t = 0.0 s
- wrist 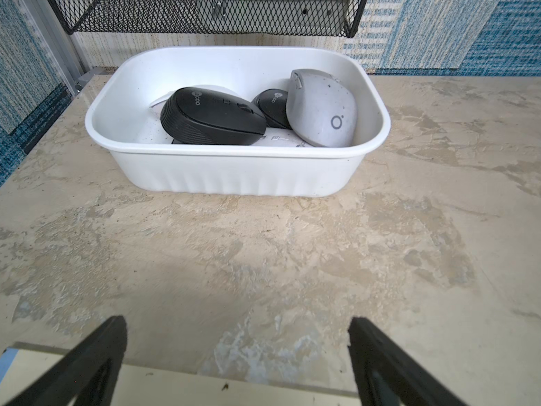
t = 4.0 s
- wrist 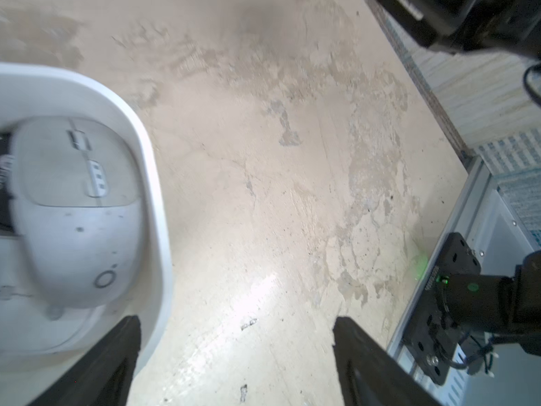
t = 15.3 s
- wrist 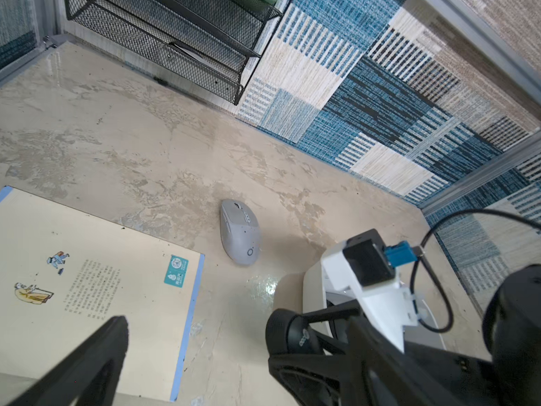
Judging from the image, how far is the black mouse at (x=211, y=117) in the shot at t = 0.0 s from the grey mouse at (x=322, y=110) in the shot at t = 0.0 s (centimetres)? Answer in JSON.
{"answer_cm": 9.5}
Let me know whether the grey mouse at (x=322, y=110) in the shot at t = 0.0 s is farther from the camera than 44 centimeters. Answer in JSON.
{"answer": false}
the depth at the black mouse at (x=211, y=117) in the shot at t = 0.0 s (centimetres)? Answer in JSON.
{"answer_cm": 19.1}
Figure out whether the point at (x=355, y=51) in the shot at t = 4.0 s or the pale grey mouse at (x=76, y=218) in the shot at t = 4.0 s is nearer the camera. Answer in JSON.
{"answer": "pale grey mouse at (x=76, y=218) in the shot at t = 4.0 s"}
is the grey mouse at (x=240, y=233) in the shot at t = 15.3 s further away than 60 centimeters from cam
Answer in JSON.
{"answer": false}
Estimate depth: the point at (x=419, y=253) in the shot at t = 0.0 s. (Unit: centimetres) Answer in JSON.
{"answer_cm": 20.1}
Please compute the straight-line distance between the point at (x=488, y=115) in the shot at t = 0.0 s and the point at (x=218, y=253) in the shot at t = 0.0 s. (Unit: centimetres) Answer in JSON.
{"answer_cm": 37.5}
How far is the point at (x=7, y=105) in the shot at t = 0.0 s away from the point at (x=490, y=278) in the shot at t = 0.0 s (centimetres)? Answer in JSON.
{"answer_cm": 53.5}
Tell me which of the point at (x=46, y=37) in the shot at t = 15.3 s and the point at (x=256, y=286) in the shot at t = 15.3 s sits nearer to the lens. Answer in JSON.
{"answer": "point at (x=256, y=286) in the shot at t = 15.3 s"}
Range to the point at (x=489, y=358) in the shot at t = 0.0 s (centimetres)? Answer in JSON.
{"answer_cm": 16.2}
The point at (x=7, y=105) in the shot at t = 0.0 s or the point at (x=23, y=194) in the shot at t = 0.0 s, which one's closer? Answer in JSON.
{"answer": "point at (x=23, y=194) in the shot at t = 0.0 s"}
